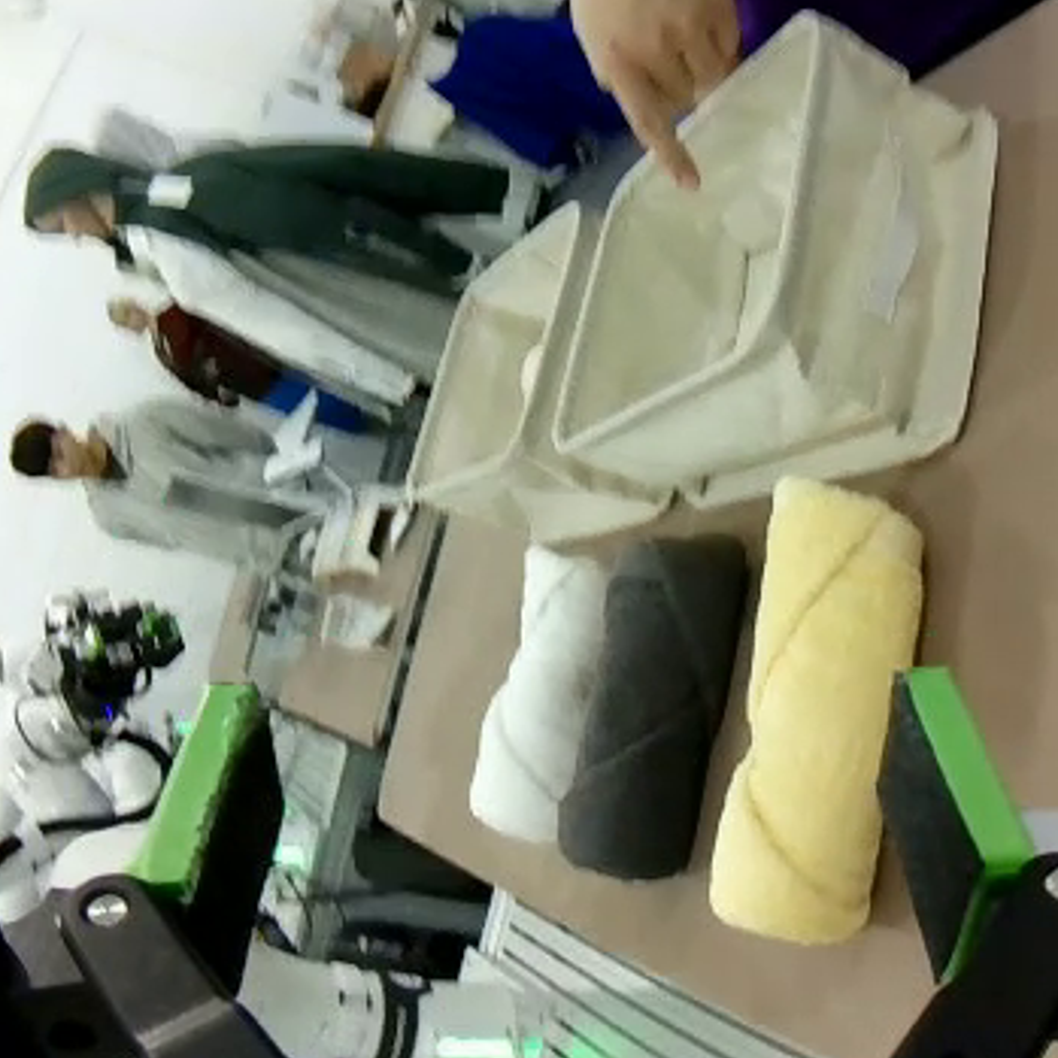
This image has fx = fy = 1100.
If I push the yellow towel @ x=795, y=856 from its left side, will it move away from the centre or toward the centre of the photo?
Away from the centre.
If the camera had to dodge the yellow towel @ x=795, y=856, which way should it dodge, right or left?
Left.
